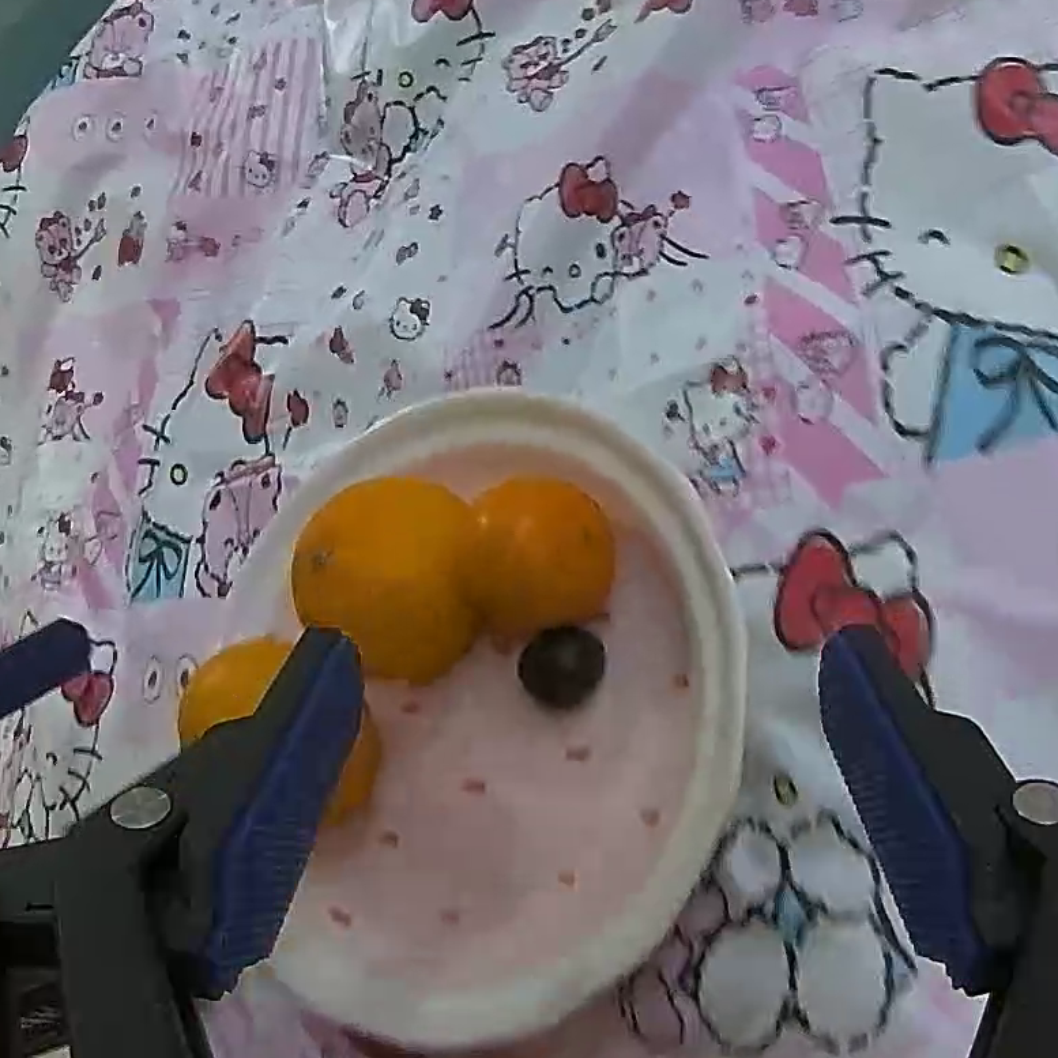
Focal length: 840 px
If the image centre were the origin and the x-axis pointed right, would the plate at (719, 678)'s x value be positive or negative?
Positive.
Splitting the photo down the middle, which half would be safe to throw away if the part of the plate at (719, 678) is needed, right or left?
Left.
